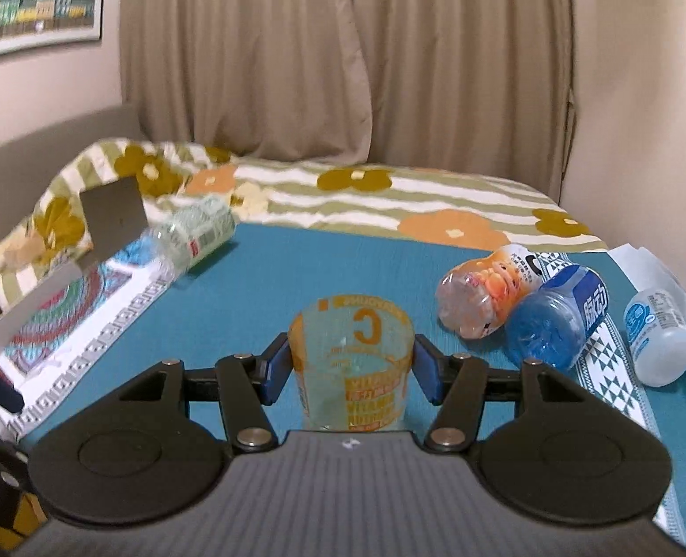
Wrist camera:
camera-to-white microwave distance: white microwave not found
viewer distance to the orange bottle at [486, 292]: 225mm
the cup distance from lens: 114mm
